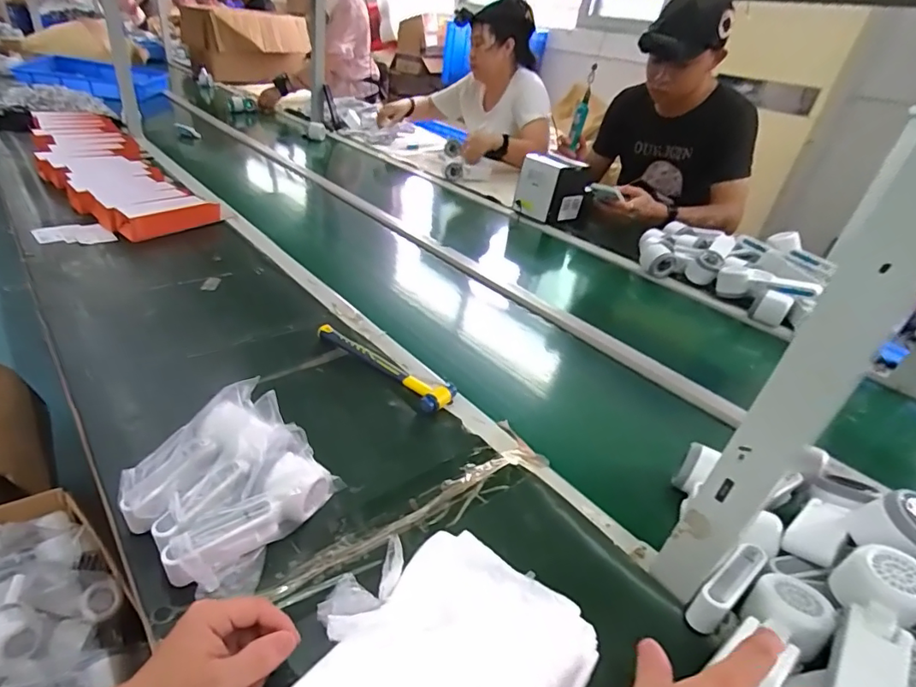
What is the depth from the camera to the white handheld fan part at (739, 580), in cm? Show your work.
Opposite edges: (777, 516), (692, 630)
Physical size across the line of sight ≈ 13.3 cm
Apparent size = √((777 − 692)² + (630 − 516)²) = 142 px
Focal length ≈ 510 px
Distance = focal length × physical size / apparent size = 510 × 13.3 / 142 = 47.8 cm
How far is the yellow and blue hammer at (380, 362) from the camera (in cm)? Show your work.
Opposite edges: (317, 336), (452, 403)
Physical size across the line of sight ≈ 22.1 cm
Apparent size = √((452 − 317)² + (403 − 336)²) = 151 px
Distance = focal length × physical size / apparent size = 510 × 22.1 / 151 = 74.6 cm
